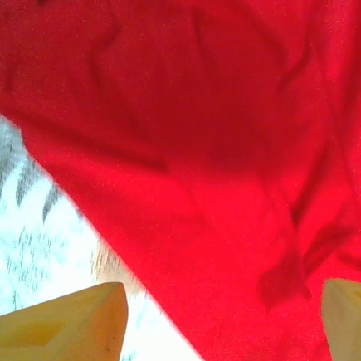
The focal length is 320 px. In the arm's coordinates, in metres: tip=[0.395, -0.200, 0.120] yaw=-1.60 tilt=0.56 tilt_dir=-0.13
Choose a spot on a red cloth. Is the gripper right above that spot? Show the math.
Red cloth: at (224, 143)
Going straight down, the gripper lands at: (213, 251)
Offset right in the picture ≈ 0.008 m
Offset up in the picture ≈ 0.064 m
Picture right, in the arm's axes = (cos(yaw), sin(yaw)) = (cos(-1.60), sin(-1.60)) = (-0.029, -1.000)
Picture up, in the arm's axes = (-sin(yaw), cos(yaw)) = (1.000, -0.029)
Move = offset right × picture right + offset up × picture up = 0.008 × (-0.029, -1.000) + 0.064 × (1.000, -0.029) = (0.064, -0.010) m
New position = tip + move = (0.395, -0.200) + (0.064, -0.010) = (0.459, -0.210) m
Length of the move = √(0.064² + (-0.010)²) = 0.065 m
Lined up (within 0.02 m)? 0.065 ≥ 0.02, so no
